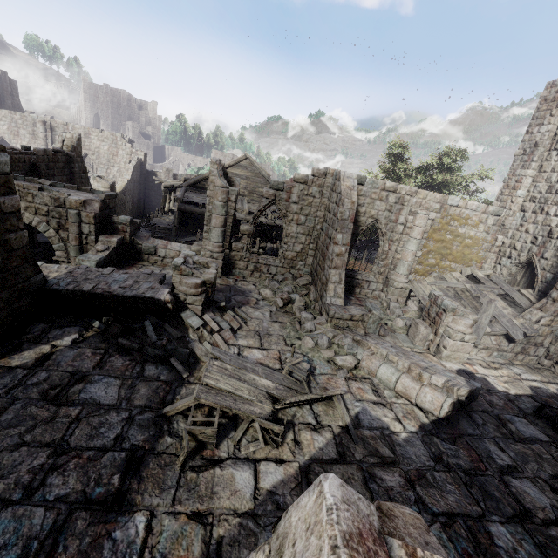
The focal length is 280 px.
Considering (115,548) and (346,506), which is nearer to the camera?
(346,506)

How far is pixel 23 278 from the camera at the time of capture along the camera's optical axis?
767cm

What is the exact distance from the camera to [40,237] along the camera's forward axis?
16750 mm

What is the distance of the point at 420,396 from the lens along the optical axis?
773 centimetres

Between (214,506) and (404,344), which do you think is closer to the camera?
(214,506)

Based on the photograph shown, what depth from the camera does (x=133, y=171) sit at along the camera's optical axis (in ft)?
104

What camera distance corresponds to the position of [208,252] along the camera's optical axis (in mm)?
13461

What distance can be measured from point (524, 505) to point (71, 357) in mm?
10891

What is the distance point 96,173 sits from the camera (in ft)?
108

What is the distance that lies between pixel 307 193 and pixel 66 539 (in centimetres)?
1313

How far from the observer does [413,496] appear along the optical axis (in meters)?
5.53

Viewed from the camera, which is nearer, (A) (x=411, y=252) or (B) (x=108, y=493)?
(B) (x=108, y=493)

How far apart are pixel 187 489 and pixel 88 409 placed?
2.80m

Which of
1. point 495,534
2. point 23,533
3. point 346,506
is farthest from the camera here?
point 495,534

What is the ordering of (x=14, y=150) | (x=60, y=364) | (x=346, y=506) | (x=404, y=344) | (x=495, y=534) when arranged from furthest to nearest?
(x=14, y=150) > (x=404, y=344) > (x=60, y=364) > (x=495, y=534) > (x=346, y=506)

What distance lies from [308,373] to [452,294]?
10.3m

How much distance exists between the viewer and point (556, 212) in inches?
496

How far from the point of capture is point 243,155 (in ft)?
67.0

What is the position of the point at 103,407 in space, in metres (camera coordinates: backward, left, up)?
(-5.98, 3.77, -2.76)

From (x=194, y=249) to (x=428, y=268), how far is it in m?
12.7

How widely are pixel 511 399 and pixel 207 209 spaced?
13811mm

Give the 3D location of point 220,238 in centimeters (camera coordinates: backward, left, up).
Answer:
(-1347, 284, 196)

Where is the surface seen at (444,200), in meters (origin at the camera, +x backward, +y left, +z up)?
(-14.19, -8.40, 4.01)
